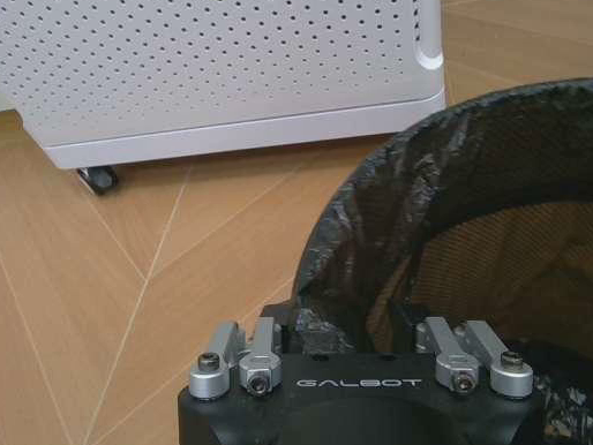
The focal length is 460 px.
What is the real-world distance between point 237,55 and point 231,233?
21.6cm

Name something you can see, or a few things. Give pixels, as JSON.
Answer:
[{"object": "trash bin", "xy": [550, 263]}]

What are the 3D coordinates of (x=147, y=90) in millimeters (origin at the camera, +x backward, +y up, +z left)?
(-538, 156, 175)

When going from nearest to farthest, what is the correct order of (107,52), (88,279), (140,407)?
(140,407) < (107,52) < (88,279)

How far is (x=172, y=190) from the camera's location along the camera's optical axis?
665 millimetres

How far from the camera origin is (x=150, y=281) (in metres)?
0.56

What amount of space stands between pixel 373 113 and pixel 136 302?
0.35 meters

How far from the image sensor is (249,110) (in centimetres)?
53.9

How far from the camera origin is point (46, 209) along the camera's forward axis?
70.9 cm

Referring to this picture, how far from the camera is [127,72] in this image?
522 millimetres

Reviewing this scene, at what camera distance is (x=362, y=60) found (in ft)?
1.54

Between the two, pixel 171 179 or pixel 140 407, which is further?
pixel 171 179

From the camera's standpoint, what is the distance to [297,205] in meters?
0.58

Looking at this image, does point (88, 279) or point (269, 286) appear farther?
point (88, 279)

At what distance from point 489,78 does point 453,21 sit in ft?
0.64

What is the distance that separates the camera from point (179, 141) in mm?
591

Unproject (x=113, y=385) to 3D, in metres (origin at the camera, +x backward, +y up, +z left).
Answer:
(-0.483, -0.169, 0.189)

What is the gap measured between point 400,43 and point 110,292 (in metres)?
0.44
